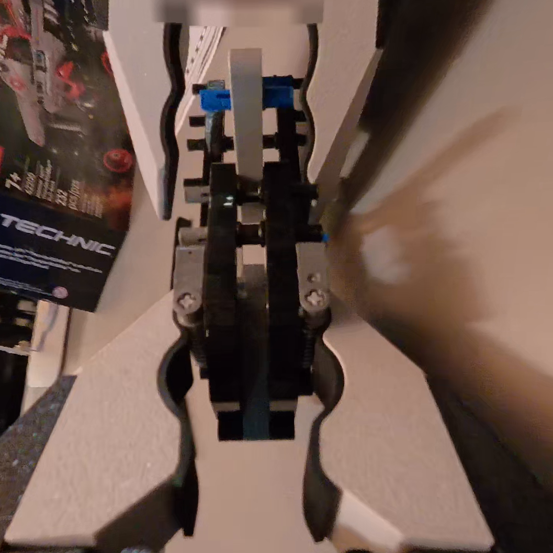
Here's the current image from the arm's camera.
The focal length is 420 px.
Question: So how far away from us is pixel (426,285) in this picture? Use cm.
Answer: 14.2 centimetres from the camera.

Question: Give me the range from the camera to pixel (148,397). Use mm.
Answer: It's roughly 84 millimetres from the lens.

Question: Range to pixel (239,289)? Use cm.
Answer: About 11.5 centimetres.

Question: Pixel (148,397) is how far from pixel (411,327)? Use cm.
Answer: Estimated: 9.2 centimetres.

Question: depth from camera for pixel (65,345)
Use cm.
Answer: It's about 45.6 centimetres away.

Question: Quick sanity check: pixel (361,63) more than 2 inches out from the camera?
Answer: Yes.

